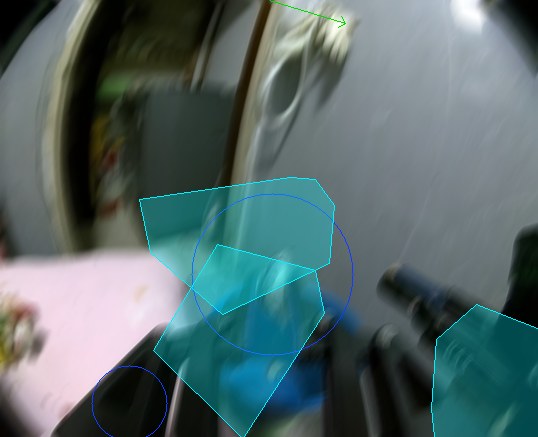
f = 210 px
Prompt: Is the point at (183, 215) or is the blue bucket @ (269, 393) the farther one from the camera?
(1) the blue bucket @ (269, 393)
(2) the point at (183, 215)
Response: (2)

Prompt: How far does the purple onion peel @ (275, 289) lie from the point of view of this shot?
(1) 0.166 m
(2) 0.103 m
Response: (2)

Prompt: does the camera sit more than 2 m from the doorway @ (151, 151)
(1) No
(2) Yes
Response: (1)

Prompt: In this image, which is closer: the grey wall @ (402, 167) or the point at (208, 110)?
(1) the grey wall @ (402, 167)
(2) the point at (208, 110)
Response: (1)

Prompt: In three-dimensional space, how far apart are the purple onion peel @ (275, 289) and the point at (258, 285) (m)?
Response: 0.011 m

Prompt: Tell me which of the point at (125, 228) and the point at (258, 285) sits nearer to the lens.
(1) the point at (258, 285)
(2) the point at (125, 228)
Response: (1)

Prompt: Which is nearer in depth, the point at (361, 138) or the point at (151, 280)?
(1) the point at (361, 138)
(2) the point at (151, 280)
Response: (2)

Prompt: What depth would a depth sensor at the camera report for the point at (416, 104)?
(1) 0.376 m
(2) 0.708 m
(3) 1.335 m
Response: (1)

